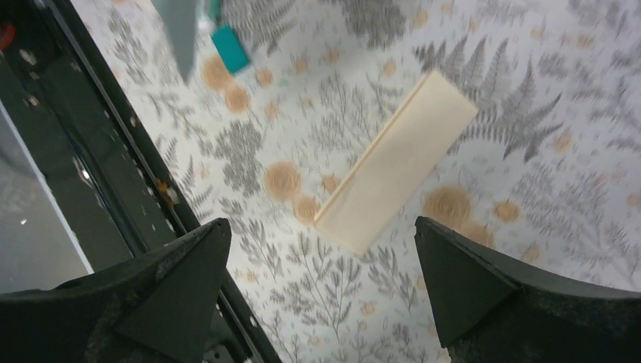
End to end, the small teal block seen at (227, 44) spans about 5.2 cm.
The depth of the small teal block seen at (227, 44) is 35.7 cm.
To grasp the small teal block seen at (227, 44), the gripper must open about 2.7 cm.
